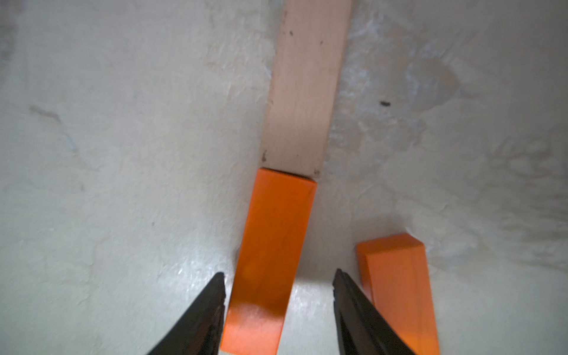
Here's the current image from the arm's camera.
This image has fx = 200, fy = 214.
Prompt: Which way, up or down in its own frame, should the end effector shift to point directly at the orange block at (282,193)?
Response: up

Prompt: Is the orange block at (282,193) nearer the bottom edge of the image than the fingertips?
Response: no

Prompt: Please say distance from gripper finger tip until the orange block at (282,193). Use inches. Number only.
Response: 1.7

